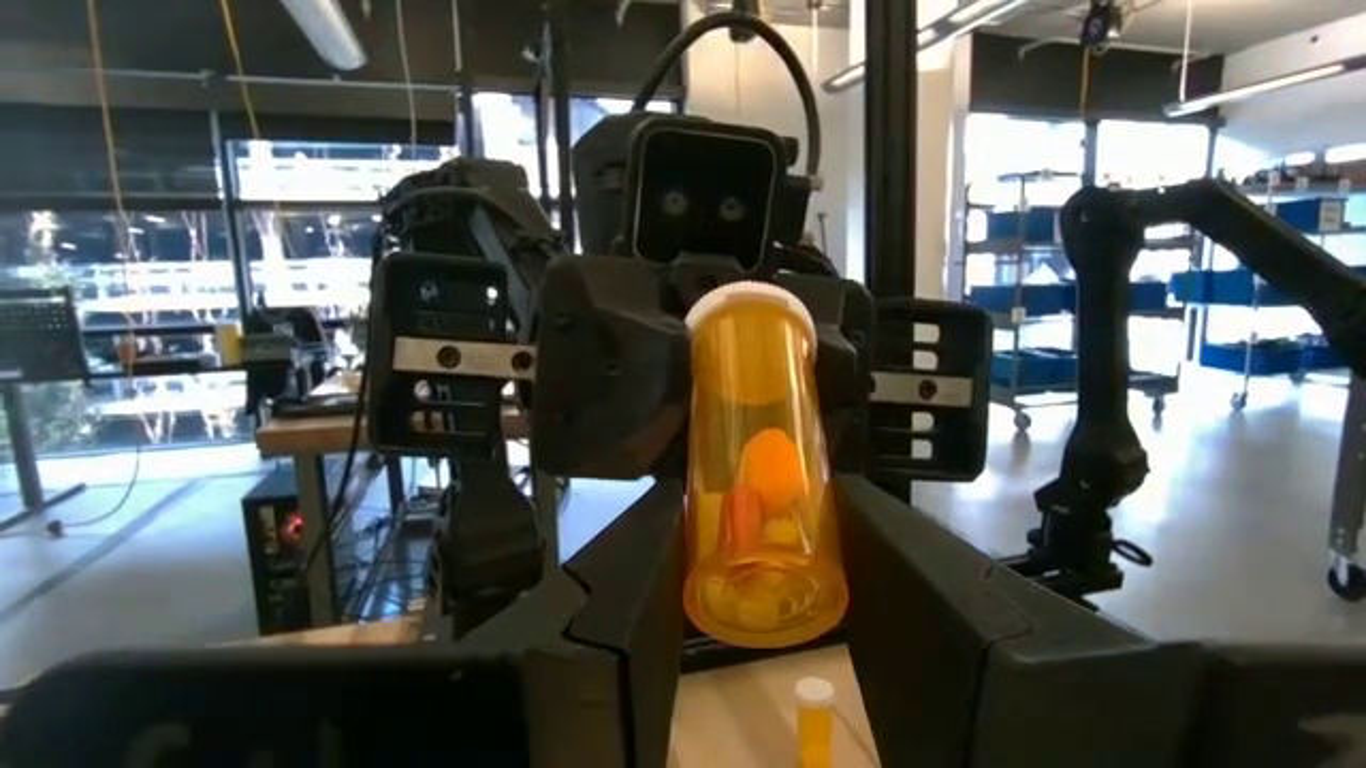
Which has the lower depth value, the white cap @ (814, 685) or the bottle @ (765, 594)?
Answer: The bottle.
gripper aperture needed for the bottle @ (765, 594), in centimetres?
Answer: 2.0 cm.
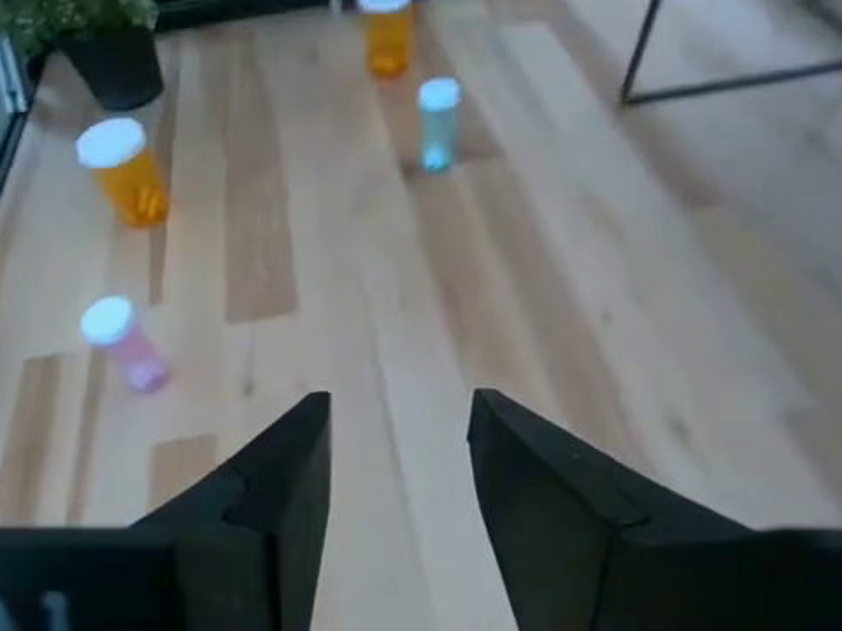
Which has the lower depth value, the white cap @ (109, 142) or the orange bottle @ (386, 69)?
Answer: The white cap.
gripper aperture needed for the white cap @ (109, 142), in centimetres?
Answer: 4.6 cm.
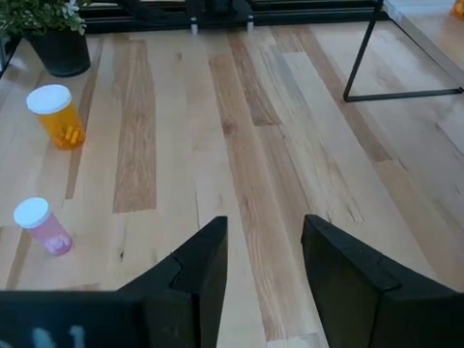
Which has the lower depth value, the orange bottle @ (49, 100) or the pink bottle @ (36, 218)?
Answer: The pink bottle.
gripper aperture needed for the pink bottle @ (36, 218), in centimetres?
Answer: 2.4 cm.
